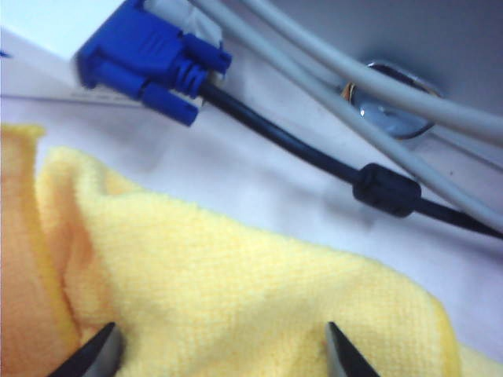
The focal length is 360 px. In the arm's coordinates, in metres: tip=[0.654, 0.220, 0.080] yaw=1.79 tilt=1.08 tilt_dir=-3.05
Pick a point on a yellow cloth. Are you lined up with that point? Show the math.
Yellow cloth: pixel (208, 294)
Going straight down, the gripper lands at: (222, 326)
Gap right in the image ≈ -0.005 m
Gap up in the image ≈ 0.006 m
Image right, in the arm's axes = (cos(yaw), sin(yaw)) = (cos(1.79), sin(1.79)) = (-0.217, 0.976)
Image up, in the arm's axes = (-sin(yaw), cos(yaw)) = (-0.976, -0.217)
Move = gap right * image right + gap up * image up = -0.005 * (-0.217, 0.976) + 0.006 * (-0.976, -0.217) = (-0.005, -0.006) m
Target = tip + move = (0.654, 0.220) + (-0.005, -0.006) = (0.649, 0.214) m
Length of the move = sqrt((-0.005)^2 + (-0.006)^2) = 0.008 m
Lined up (within 0.02 m)? 0.008 < 0.02, so yes
